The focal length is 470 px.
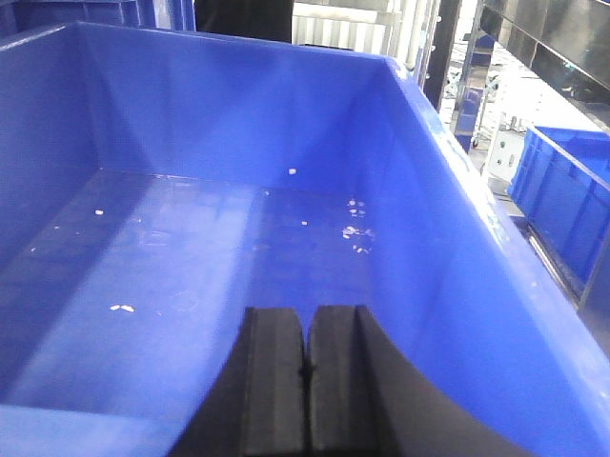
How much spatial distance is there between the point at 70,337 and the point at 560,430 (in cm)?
32.0

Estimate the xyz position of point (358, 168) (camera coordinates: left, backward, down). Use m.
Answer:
(-0.062, -0.562, -0.054)

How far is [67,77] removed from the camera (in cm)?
47.8

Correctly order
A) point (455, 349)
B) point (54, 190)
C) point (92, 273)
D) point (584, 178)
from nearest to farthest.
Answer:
point (455, 349)
point (92, 273)
point (54, 190)
point (584, 178)

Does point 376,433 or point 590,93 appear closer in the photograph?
point 376,433

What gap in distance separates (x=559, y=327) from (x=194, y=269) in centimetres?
32.7

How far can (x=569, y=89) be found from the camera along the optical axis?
559 mm

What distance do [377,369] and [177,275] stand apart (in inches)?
14.04

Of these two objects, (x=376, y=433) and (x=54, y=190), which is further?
(x=54, y=190)

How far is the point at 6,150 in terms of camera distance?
0.390 m

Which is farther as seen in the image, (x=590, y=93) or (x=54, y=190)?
(x=590, y=93)

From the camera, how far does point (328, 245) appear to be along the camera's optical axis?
1.597 feet

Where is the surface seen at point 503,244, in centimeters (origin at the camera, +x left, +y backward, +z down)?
(-8.3, -20.1, 1.3)

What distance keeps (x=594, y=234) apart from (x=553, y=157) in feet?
0.678

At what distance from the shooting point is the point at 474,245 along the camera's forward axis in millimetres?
219

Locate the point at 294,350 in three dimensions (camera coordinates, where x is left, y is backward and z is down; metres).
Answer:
(0.002, -0.092, 0.027)

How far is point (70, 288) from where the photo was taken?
0.388 metres

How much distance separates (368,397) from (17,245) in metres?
0.423

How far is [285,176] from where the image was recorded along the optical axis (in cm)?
57.3

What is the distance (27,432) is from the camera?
0.485 feet

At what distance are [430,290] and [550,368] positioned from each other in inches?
4.96

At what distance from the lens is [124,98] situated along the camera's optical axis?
1.731 feet

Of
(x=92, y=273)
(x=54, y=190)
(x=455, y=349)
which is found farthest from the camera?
(x=54, y=190)
